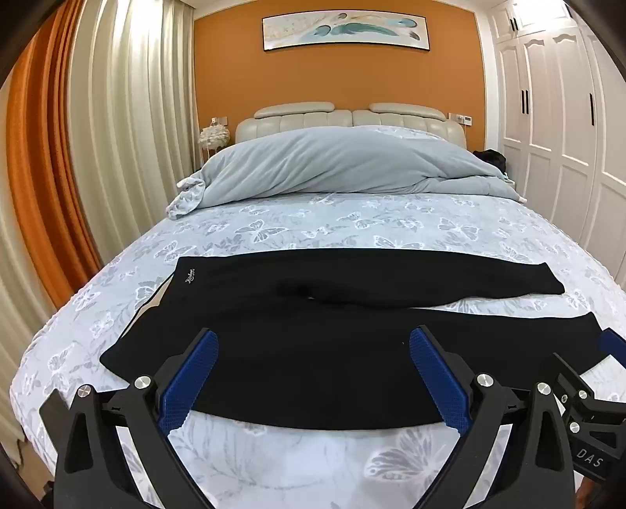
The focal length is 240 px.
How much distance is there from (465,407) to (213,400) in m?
0.275

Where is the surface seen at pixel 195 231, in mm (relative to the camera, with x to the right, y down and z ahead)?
(-386, -103, 714)

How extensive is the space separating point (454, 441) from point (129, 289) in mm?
661

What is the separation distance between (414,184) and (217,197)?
2.660 ft

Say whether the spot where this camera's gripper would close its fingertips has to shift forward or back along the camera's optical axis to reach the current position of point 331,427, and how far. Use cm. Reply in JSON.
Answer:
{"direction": "forward", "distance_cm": 8.3}

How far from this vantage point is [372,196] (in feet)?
3.019

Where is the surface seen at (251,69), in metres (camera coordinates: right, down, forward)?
(-0.554, -1.712, 1.585)

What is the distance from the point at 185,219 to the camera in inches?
32.70

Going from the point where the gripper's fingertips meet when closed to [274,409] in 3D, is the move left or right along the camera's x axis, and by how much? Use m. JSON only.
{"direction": "left", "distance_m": 0.044}

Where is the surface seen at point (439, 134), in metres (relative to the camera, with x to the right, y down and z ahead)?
(0.951, -0.982, 1.485)

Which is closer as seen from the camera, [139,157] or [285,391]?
[285,391]

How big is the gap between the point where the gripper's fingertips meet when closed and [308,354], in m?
0.182

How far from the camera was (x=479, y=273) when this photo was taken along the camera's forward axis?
417 mm

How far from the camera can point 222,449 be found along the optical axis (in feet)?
0.629

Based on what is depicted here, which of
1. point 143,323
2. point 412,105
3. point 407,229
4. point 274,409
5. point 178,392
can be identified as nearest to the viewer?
point 178,392

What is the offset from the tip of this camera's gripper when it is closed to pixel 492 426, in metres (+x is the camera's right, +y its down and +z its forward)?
(0.052, 0.013, -0.087)

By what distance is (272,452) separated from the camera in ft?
0.638

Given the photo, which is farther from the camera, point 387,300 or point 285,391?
point 387,300

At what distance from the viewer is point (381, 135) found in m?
0.885

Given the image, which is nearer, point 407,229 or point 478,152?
point 407,229

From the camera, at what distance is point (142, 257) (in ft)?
1.934

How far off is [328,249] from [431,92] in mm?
2028

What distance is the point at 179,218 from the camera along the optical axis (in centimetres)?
85.3

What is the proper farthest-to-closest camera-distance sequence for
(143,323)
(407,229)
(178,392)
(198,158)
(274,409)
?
(198,158), (407,229), (143,323), (274,409), (178,392)

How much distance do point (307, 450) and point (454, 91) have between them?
8.180 feet

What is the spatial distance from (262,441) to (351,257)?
36.8 centimetres

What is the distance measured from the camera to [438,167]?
3.070ft
